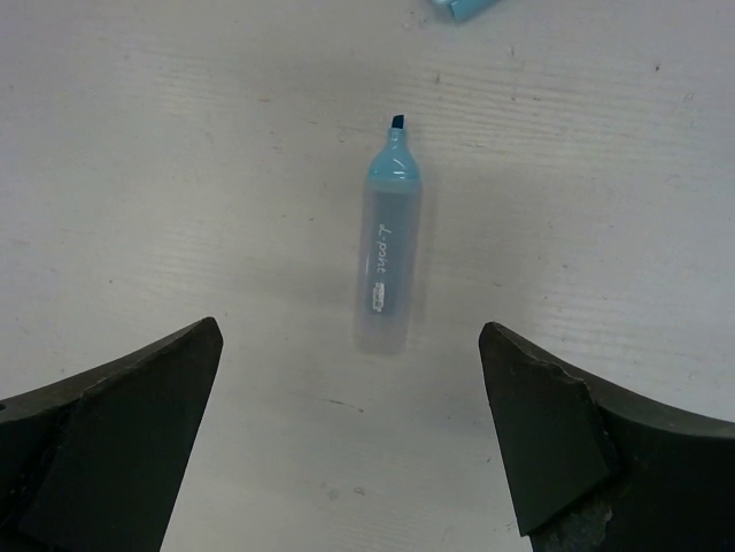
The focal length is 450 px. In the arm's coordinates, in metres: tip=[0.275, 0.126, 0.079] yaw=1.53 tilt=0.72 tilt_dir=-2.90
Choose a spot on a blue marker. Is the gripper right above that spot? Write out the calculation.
Blue marker: at (392, 204)
Spot straight below the gripper: (382, 296)
Gap right in the image ~ 0.003 m
Gap up in the image ~ 0.040 m
Image right, in the arm's axes = (cos(yaw), sin(yaw)) = (cos(1.53), sin(1.53)) = (0.041, 0.999)
Image up, in the arm's axes = (-sin(yaw), cos(yaw)) = (-0.999, 0.041)
Move = gap right * image right + gap up * image up = 0.003 * (0.041, 0.999) + 0.040 * (-0.999, 0.041) = (-0.040, 0.005) m
Goal = tip + move = (0.275, 0.126) + (-0.040, 0.005) = (0.235, 0.131) m
Length of the move = sqrt((-0.040)**2 + 0.005**2) = 0.040 m
Lined up (within 0.02 m)? 0.040 >= 0.02, so no
